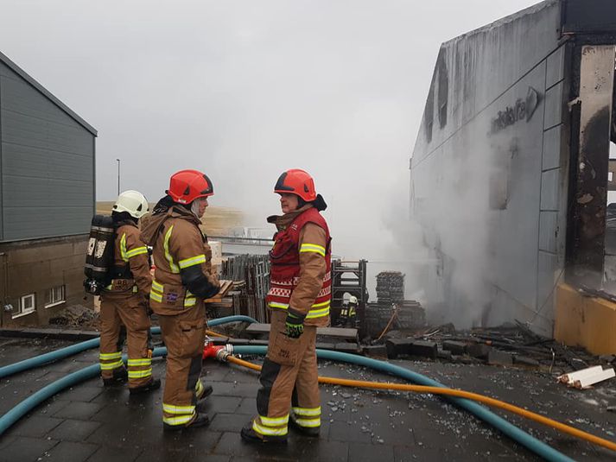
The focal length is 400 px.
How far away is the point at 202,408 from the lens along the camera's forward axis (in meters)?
3.34

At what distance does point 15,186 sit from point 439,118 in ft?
45.9

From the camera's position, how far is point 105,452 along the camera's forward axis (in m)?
2.71

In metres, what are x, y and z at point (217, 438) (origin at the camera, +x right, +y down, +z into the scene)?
(-0.65, 1.48, 2.88)

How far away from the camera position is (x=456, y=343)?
5.02 meters

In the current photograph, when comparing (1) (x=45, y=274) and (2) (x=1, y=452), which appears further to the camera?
(1) (x=45, y=274)

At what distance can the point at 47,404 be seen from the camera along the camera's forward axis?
3373mm

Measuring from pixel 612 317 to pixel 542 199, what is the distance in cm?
226

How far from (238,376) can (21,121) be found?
11741mm

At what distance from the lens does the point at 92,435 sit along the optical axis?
115 inches

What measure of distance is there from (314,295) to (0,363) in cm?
403

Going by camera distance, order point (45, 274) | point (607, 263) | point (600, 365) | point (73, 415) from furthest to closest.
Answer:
point (45, 274), point (607, 263), point (600, 365), point (73, 415)

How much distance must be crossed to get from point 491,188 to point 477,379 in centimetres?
576

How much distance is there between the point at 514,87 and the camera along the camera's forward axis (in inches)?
295

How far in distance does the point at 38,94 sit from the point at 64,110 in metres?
1.03

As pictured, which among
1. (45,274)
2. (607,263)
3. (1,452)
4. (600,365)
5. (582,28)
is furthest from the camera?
(45,274)

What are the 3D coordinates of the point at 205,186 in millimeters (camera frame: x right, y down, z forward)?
(-778, -334, 3053)

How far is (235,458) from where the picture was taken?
2633 millimetres

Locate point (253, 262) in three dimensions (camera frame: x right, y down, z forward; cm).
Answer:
(-151, 89, 1120)

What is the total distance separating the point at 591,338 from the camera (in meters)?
4.88

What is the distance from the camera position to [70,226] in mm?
13719

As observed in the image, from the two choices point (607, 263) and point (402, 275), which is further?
point (402, 275)

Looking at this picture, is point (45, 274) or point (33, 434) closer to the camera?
point (33, 434)
